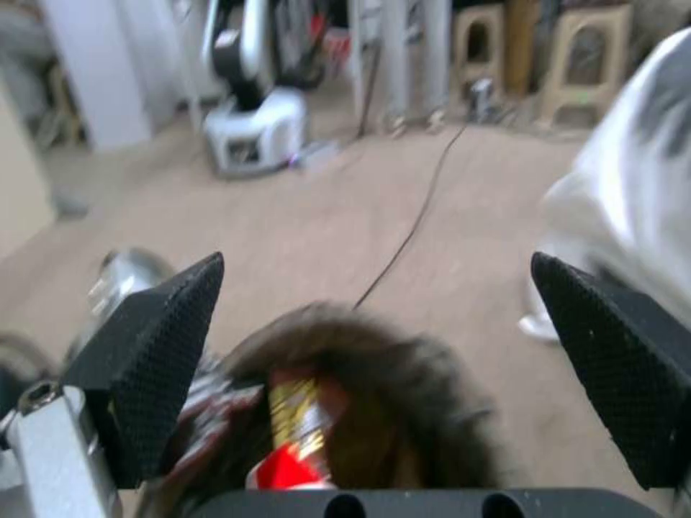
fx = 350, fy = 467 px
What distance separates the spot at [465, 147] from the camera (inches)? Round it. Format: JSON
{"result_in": 71}
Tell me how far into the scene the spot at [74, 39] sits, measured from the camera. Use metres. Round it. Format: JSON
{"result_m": 2.01}
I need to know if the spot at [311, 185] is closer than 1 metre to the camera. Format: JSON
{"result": false}
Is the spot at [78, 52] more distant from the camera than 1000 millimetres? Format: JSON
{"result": true}
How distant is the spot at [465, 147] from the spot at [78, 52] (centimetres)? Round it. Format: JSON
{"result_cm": 224}
